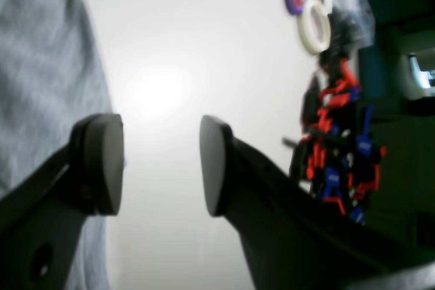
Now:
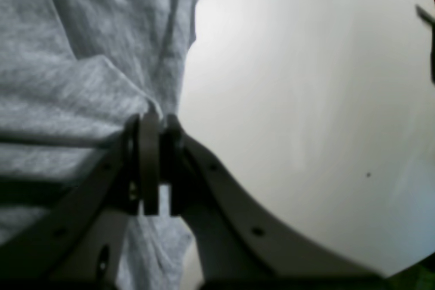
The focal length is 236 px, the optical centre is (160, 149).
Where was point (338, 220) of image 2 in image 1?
[241, 283]
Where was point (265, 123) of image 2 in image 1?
[198, 213]
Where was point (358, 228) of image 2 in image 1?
[253, 289]
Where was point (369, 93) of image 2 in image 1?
hidden
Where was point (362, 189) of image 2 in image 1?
hidden
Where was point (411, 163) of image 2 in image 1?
hidden
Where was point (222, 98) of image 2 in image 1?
[173, 196]
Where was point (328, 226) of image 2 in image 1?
[234, 287]
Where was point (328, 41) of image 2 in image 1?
hidden
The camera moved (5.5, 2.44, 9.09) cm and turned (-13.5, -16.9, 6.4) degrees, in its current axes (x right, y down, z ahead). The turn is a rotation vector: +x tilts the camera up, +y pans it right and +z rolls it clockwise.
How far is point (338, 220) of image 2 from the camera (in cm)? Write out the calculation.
Same point in image 1: (241, 283)
Lens distortion: small
With the camera's turn undone = (241, 283) rotated by (13.5, 16.9, -6.4) degrees = (330, 218)
Shift in x = 330 - 338 = -8 px, too small to triangulate
Depth: about 24.3 cm
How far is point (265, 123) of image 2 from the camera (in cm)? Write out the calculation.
Same point in image 1: (198, 213)
Lens distortion: small
With the camera's turn undone = (198, 213) rotated by (13.5, 16.9, -6.4) degrees = (277, 150)
Shift in y = 150 - 123 = 27 px
Pixels from centre = 150 - 149 = 1 px
Depth = (focal length * move down - pixels from centre * move ahead) / shift = (236 * 2.44 - 1 * 9.09) / 27 = (575.84 - 9.09) / 27 = 566.75 / 27 = 21.0 cm
